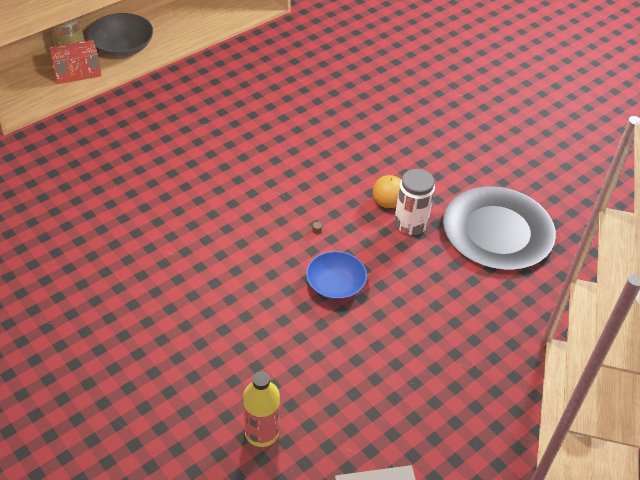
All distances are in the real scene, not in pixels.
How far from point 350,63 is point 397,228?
24.55 inches

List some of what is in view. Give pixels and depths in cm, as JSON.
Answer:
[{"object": "bowl", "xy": [336, 274], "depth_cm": 192.6}, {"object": "jar", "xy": [414, 202], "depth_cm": 193.0}]

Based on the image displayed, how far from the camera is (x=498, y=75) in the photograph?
7.946ft

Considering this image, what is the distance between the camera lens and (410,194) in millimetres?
1923

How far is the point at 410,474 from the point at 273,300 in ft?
1.60

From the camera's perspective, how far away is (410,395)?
173.5 centimetres

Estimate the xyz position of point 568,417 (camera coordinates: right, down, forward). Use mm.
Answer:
(401, 286, 1423)

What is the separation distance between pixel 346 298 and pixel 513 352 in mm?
365

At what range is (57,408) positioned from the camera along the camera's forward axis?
168.4 centimetres

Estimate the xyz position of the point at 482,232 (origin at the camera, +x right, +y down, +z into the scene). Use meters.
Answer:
(0.373, -0.017, 2.026)

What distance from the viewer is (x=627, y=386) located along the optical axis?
152.9 centimetres

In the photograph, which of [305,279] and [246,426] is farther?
[305,279]

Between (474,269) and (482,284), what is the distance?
4.4cm

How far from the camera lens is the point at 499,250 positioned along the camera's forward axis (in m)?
1.99

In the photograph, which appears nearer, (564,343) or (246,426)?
(246,426)

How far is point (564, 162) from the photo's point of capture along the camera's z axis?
220.0 centimetres

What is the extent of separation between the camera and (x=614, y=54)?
2.51 m

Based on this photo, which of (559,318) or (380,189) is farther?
(380,189)
